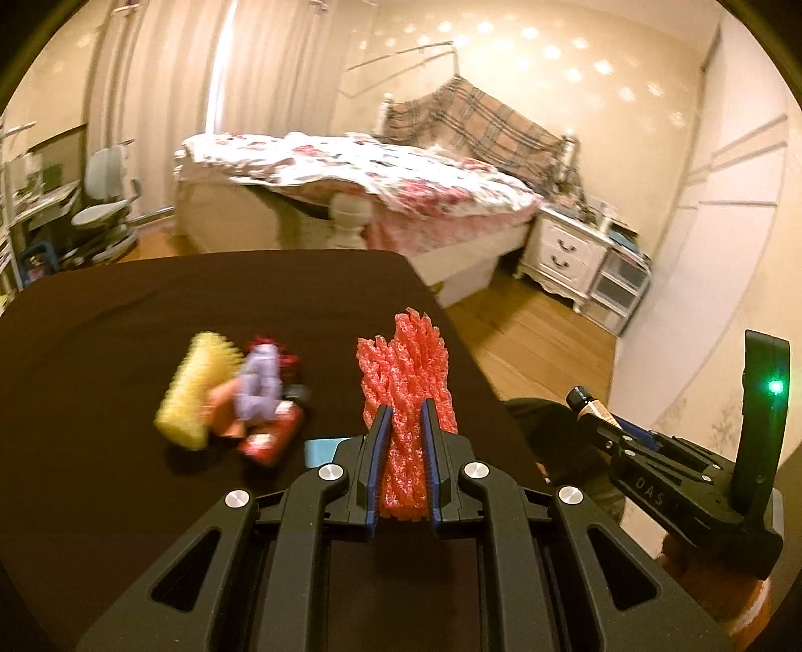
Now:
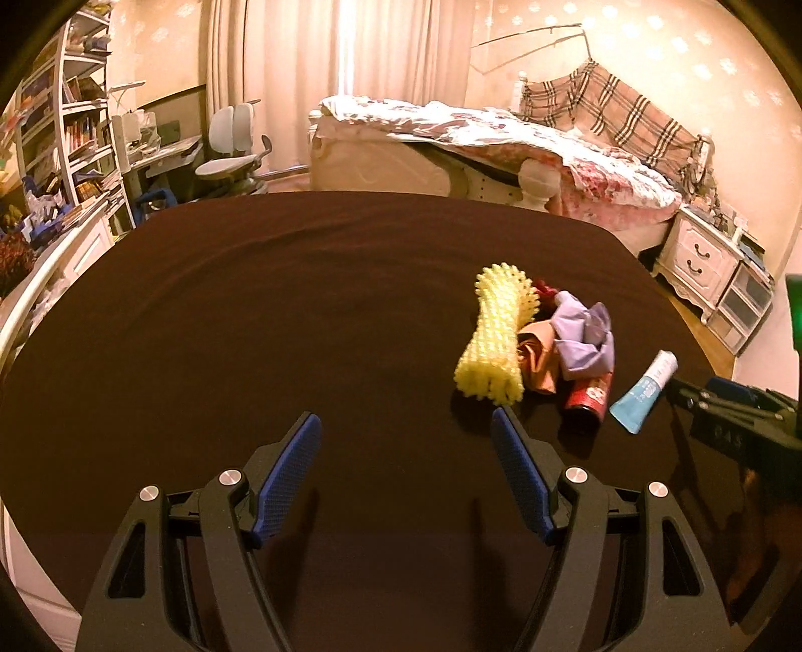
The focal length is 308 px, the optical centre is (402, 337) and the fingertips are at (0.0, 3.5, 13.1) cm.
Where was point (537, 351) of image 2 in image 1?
[215, 406]
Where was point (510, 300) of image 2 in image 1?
[201, 365]
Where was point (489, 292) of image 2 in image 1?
[188, 362]
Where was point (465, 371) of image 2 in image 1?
[160, 428]
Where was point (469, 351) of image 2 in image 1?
[158, 414]
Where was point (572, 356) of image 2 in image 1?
[240, 408]
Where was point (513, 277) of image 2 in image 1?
[206, 344]
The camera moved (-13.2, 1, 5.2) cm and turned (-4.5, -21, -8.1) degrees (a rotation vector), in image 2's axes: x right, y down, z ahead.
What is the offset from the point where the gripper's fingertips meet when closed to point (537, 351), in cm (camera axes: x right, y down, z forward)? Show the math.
Match in image 1: (215, 406)
Lens distortion: too large to triangulate
Depth ≈ 15.9 cm
Right of the camera ≈ 7.5 cm
Down from the camera ≈ 0.8 cm
Offset = (right, down, depth) - fingertips = (7.5, 0.8, 15.9) - (0.0, 3.5, 13.1) = (7.5, -2.7, 2.8) cm
Between the fingers? no
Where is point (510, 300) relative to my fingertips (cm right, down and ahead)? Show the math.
Match in image 1: (201, 365)
Lens distortion: too large to triangulate
Depth ≈ 16.9 cm
Right of the camera ≈ 6.2 cm
Down from the camera ≈ -2.2 cm
Offset = (right, down, depth) - fingertips = (6.2, -2.2, 16.9) - (0.0, 3.5, 13.1) = (6.2, -5.7, 3.8) cm
Between the fingers? no
